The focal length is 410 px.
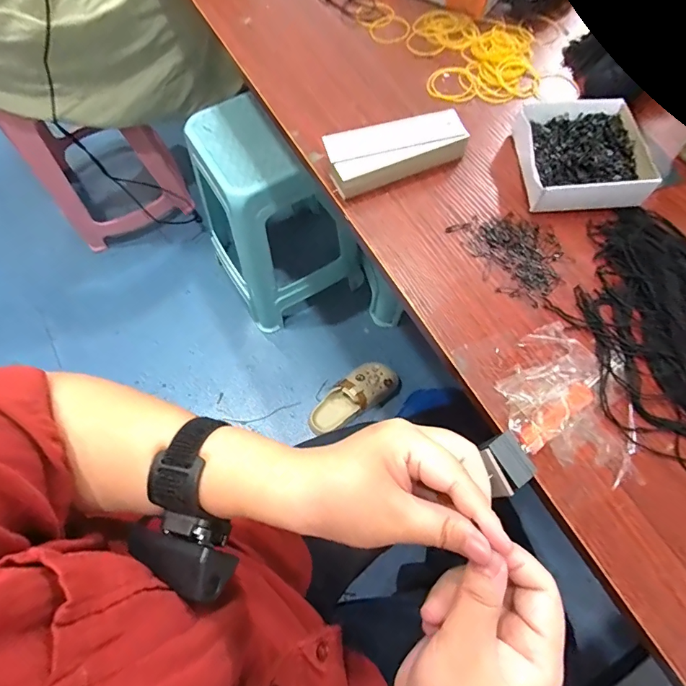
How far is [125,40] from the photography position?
827 mm

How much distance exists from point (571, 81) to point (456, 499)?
1.526 feet

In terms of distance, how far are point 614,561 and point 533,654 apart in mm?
97

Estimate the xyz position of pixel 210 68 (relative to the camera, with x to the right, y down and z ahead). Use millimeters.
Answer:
(-309, -634, 957)

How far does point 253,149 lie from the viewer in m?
0.783

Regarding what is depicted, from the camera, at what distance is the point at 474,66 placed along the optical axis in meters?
0.451

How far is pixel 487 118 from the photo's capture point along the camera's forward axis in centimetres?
42.2

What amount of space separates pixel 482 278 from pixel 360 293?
2.849 feet

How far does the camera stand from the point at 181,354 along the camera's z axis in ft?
3.830

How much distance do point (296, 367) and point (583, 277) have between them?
2.790 ft

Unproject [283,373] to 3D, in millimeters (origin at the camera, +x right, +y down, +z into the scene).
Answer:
(-163, 84, 1111)

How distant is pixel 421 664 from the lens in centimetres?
19.7

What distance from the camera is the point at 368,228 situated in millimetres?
359

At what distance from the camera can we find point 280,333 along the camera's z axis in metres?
1.133

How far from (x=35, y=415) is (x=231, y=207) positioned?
0.602m

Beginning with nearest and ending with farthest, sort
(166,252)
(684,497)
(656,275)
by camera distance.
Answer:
(684,497) → (656,275) → (166,252)

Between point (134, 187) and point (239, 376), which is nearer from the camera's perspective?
point (239, 376)

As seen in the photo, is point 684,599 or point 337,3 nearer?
point 684,599

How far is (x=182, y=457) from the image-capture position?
0.246m

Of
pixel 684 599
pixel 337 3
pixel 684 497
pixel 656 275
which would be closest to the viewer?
pixel 684 599

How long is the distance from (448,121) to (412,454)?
0.312 metres

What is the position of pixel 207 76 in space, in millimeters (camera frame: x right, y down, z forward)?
(-320, -624, 969)

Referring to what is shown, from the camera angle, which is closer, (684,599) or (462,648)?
(462,648)
